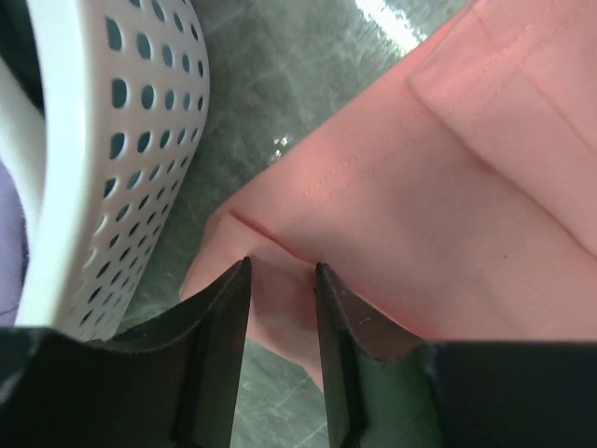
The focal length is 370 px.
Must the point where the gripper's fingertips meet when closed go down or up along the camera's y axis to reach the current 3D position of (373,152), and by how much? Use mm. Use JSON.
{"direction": "up", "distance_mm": 44}

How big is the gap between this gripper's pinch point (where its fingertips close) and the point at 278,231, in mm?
16

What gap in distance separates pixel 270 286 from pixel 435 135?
90mm

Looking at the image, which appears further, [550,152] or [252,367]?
[252,367]

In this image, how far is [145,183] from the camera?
110mm

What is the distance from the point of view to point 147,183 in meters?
0.112

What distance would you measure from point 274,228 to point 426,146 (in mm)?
67

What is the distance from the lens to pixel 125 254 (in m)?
0.129

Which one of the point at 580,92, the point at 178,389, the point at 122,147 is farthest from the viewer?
the point at 580,92

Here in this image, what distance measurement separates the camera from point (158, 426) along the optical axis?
6.2 cm

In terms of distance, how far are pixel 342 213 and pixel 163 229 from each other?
86 millimetres

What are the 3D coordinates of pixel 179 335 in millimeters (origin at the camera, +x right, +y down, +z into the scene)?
(-24, 22, 74)

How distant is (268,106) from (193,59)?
0.108 feet

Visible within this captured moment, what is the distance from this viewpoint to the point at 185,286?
17.4 cm

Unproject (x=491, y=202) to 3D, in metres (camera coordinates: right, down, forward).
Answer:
(0.068, -0.008, 0.126)

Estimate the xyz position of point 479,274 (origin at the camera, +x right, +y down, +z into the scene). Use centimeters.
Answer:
(6.8, 1.8, 13.5)

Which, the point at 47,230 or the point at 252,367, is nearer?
the point at 47,230

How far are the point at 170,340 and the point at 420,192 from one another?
98 millimetres

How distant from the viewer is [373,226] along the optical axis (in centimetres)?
14.0

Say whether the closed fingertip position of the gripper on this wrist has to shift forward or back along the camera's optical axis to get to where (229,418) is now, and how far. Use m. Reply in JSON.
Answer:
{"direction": "back", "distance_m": 0.039}

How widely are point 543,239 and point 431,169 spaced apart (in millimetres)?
45

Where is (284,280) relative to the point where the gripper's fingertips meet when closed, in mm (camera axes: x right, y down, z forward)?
(0, 6, 10)

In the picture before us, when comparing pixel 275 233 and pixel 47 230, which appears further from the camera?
pixel 275 233

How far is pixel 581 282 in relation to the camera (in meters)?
0.126

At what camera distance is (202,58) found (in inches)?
4.94

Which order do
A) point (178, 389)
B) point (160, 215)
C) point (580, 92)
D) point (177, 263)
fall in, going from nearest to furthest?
point (178, 389)
point (580, 92)
point (160, 215)
point (177, 263)

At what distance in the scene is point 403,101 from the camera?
12.4 cm
